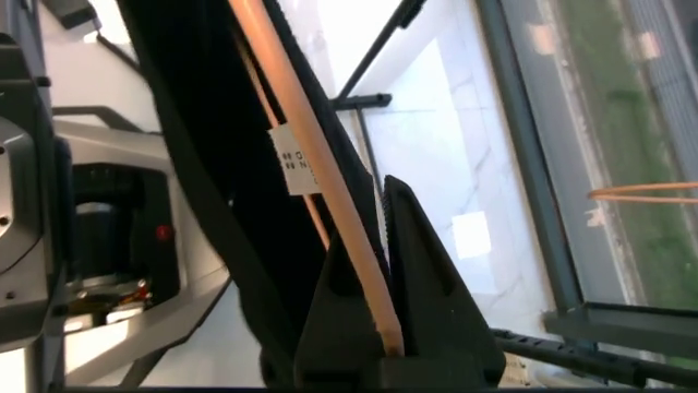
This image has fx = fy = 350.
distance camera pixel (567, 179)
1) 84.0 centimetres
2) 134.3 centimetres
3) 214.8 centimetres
2
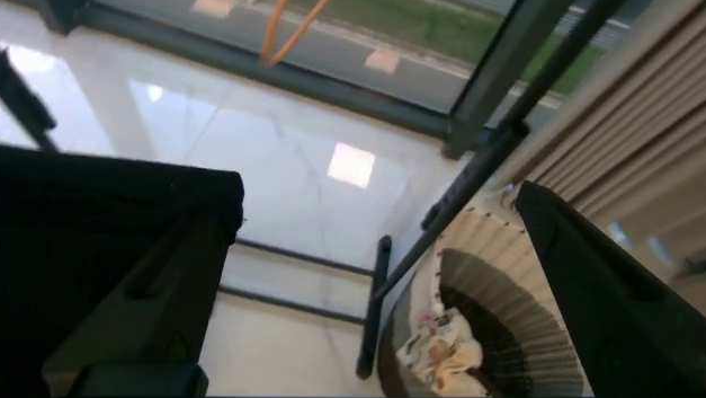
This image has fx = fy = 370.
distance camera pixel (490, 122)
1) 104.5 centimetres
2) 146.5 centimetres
2
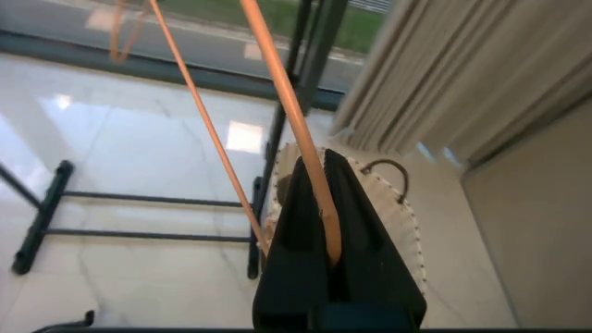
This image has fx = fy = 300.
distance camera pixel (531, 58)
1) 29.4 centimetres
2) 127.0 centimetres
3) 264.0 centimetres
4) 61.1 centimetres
2
